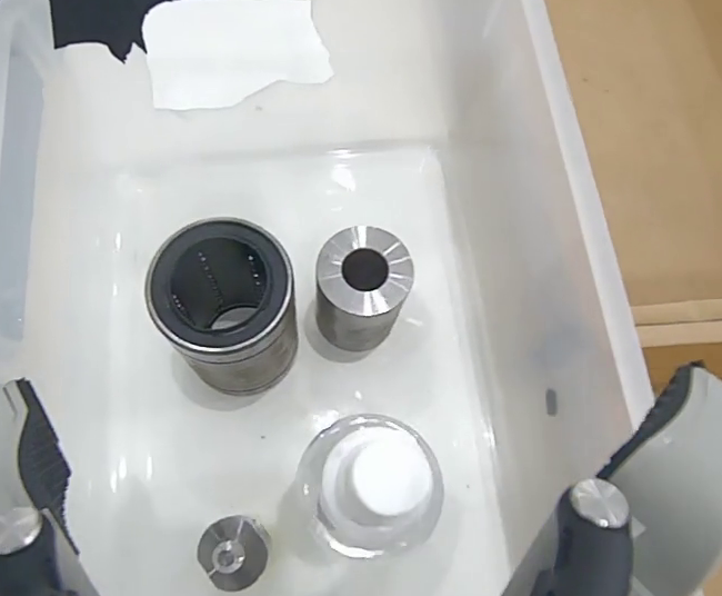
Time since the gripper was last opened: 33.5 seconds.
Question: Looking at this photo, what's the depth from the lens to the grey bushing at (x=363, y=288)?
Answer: 8.6 inches

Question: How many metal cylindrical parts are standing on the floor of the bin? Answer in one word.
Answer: Three

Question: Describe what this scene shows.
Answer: A pale plastic bin holds some cylindrical metal parts and a clear container with a white cap, all standing on its floor. Two gripper fingers show at the lower corners, and a brown cardboard-like surface is visible to the right of the bin.

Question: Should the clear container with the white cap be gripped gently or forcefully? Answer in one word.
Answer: Gently

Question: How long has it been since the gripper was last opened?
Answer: 33.5 seconds

